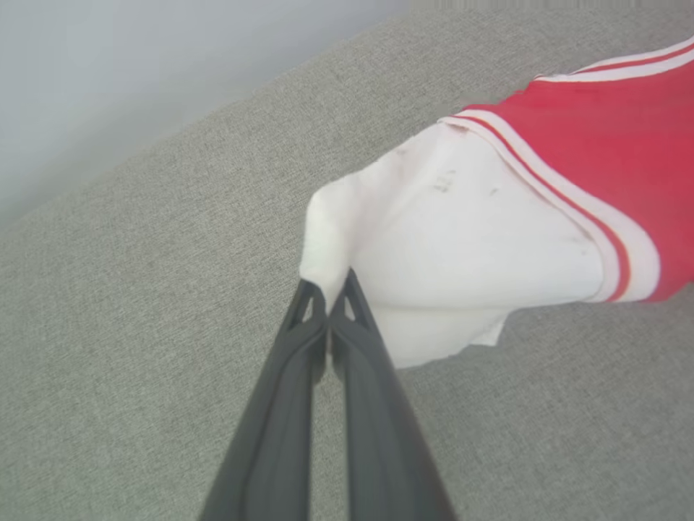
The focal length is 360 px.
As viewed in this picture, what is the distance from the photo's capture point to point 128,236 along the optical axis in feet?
0.743

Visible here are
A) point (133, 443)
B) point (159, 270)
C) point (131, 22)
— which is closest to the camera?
point (133, 443)

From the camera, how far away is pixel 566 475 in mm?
159

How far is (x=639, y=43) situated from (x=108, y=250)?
0.384 metres

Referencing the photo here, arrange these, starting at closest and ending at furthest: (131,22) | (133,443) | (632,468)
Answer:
(632,468) → (133,443) → (131,22)

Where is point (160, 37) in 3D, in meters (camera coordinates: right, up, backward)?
(-0.188, 0.224, -0.339)

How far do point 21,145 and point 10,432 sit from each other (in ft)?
1.142

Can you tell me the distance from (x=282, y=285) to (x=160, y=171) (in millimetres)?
130

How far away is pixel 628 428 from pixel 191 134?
31.2 cm

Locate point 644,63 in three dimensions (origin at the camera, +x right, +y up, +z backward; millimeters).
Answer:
(194, 128, -219)

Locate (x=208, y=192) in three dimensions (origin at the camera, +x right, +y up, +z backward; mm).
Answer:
(-92, 45, -230)

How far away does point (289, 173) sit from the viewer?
0.226 metres

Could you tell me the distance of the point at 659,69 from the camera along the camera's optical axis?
8.47 inches

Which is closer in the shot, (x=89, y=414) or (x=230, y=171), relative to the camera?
(x=89, y=414)

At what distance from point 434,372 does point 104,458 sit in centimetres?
18.0

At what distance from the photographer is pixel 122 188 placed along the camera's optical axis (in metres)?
0.244

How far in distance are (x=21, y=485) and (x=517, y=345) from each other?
278 millimetres

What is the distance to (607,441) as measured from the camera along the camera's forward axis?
0.161m

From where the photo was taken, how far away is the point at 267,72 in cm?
42.3

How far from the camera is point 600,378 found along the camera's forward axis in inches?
6.63

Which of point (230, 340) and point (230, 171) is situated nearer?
point (230, 340)

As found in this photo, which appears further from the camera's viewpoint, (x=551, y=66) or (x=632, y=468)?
(x=551, y=66)

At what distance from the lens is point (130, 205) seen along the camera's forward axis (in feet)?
0.775
